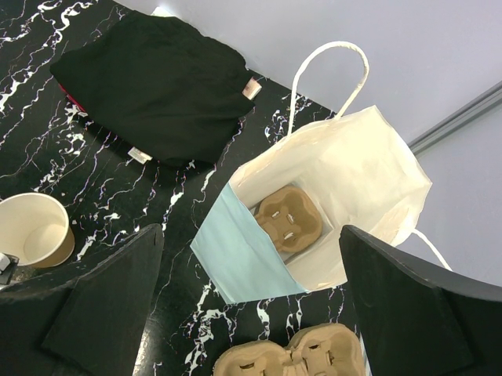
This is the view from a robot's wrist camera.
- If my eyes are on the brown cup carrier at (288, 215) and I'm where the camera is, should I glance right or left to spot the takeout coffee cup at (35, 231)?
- left
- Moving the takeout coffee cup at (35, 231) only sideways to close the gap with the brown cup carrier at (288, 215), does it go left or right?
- right
